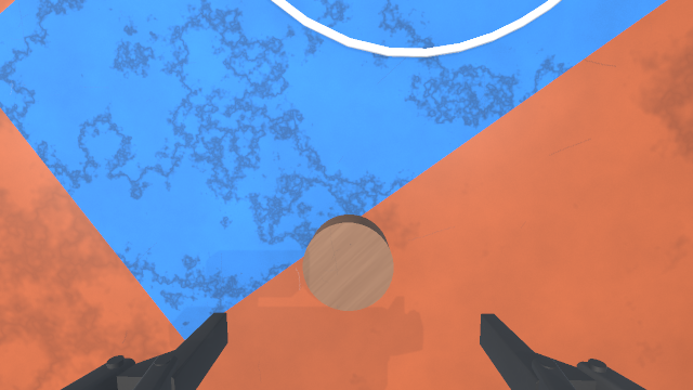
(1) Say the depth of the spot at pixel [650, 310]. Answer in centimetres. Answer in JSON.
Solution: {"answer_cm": 23.1}
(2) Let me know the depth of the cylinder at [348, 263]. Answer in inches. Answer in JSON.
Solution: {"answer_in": 7.9}
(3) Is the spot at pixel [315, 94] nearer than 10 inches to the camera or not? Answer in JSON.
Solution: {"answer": true}
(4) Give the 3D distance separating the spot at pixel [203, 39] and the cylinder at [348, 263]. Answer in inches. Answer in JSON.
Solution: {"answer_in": 7.1}
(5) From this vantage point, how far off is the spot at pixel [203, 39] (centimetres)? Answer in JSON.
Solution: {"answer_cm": 21.9}
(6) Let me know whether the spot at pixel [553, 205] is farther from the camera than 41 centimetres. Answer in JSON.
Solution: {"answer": false}
